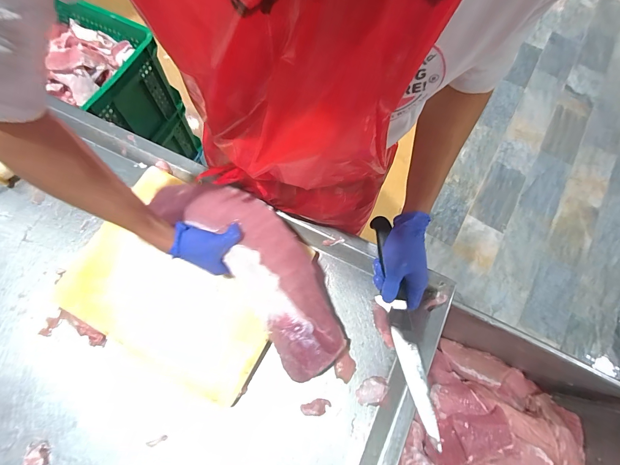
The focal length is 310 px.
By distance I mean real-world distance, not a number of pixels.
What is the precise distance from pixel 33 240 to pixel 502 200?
6.246ft

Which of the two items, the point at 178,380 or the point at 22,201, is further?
the point at 22,201

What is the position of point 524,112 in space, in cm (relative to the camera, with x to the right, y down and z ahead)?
(132.5, -73.5, 192.9)

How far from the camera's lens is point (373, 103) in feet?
0.661

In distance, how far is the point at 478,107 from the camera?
42.9 cm

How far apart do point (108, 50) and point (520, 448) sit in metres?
1.619

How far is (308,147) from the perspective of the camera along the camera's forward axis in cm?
27.8

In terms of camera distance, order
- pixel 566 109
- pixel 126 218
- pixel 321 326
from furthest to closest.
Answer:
pixel 566 109
pixel 321 326
pixel 126 218

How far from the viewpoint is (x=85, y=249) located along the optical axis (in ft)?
1.875

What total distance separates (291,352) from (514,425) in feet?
2.593

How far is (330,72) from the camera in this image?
22.9 cm

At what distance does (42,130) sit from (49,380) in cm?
43.3

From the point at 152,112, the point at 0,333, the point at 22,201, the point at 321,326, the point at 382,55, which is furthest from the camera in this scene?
the point at 152,112

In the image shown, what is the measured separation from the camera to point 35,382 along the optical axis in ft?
1.657

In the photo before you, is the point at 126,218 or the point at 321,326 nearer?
the point at 126,218

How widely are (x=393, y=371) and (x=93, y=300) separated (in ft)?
1.763

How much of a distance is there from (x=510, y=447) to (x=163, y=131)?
4.618 ft

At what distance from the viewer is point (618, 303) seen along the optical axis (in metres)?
1.514

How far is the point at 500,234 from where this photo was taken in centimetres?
156.6

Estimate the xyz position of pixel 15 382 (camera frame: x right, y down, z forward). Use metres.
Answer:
(-0.497, 0.254, 0.505)

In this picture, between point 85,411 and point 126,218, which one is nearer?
point 126,218

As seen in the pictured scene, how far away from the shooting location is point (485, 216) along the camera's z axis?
1597mm

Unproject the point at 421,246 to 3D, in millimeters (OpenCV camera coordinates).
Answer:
(162, 22, 448)
